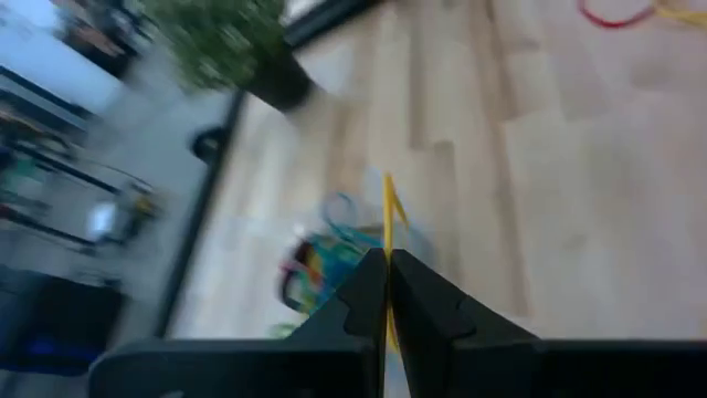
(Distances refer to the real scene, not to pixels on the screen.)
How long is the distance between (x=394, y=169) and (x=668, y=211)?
0.20 meters

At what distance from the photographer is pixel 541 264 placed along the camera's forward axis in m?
0.23

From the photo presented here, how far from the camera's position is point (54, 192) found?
12.509 feet

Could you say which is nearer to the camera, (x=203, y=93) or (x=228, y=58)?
(x=228, y=58)

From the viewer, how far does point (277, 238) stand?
15.57 inches

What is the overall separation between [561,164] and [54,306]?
2.64 meters

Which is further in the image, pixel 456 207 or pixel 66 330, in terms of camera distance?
pixel 66 330

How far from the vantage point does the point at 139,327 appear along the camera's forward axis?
209.2 centimetres

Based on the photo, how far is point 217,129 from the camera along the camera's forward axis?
0.56m

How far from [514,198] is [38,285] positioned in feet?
8.58

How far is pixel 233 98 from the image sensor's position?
1.962 ft

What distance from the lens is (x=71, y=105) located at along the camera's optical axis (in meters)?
4.28

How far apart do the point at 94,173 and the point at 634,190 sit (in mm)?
4693

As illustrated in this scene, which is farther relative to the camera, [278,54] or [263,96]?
[263,96]

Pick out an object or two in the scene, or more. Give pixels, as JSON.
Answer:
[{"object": "yellow band", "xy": [389, 210]}]

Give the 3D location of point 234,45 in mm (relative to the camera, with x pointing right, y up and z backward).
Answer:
(-125, 161, -366)

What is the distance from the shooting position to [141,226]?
2.73 meters

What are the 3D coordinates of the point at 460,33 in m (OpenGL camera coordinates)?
(0.108, 0.175, -0.370)
